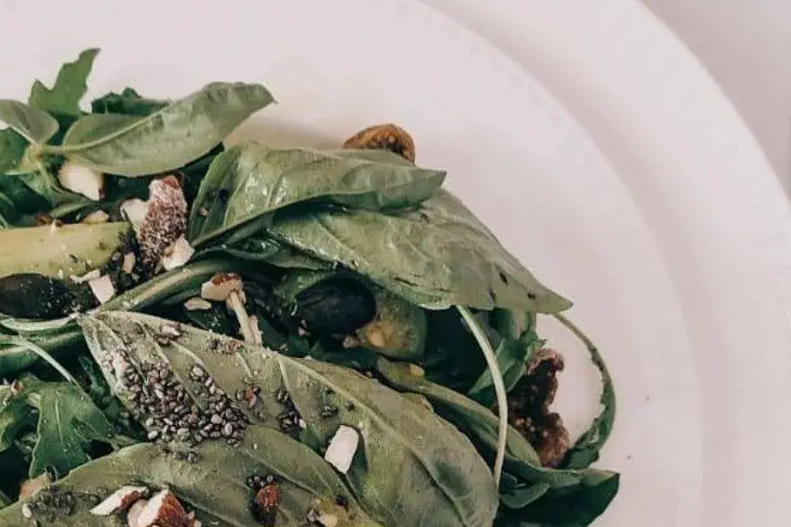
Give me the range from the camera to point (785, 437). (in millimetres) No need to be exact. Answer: 355 mm
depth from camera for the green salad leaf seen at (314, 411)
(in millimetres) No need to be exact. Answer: 314 mm
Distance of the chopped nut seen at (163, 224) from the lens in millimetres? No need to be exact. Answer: 328 mm
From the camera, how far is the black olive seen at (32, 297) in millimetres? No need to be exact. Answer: 326 mm
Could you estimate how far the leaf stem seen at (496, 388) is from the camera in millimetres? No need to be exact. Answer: 324 mm
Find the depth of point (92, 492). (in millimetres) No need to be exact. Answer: 312 mm
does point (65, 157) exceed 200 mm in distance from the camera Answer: yes
